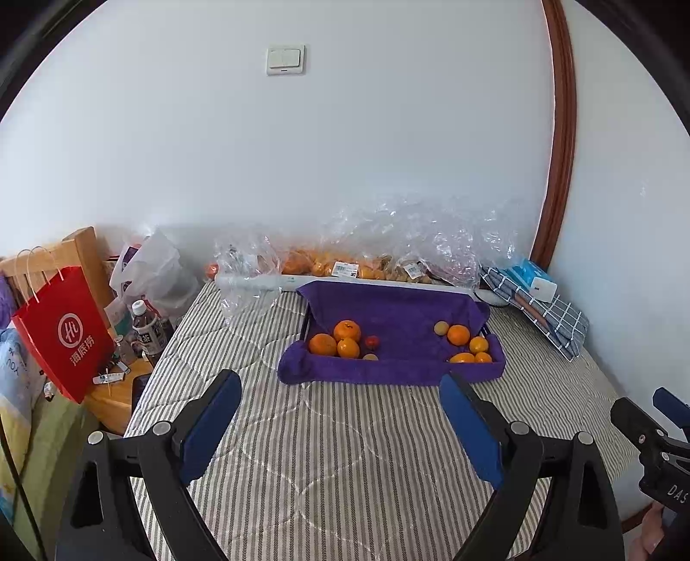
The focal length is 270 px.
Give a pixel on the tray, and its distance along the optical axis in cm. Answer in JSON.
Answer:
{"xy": [387, 367], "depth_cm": 35.7}

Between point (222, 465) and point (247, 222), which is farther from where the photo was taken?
point (247, 222)

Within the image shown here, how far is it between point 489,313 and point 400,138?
0.449 meters

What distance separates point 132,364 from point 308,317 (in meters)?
0.520

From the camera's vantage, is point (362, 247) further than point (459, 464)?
Yes

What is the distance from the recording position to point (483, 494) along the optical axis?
21.7 cm

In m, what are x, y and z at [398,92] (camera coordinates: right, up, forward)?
(0.136, 0.487, 0.474)

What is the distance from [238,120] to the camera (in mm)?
489

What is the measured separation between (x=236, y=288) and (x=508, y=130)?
2.600 ft

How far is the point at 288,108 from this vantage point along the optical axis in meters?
0.488

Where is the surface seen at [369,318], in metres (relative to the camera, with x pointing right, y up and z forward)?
(0.053, -0.035, 0.487)

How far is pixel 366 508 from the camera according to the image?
21.5cm

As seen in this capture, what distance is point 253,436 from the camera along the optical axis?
0.280 metres

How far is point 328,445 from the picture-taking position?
0.924ft

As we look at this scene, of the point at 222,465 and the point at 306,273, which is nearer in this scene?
the point at 222,465

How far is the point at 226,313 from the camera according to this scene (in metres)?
0.438

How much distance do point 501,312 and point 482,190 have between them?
0.335 metres

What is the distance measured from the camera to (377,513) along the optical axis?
210mm
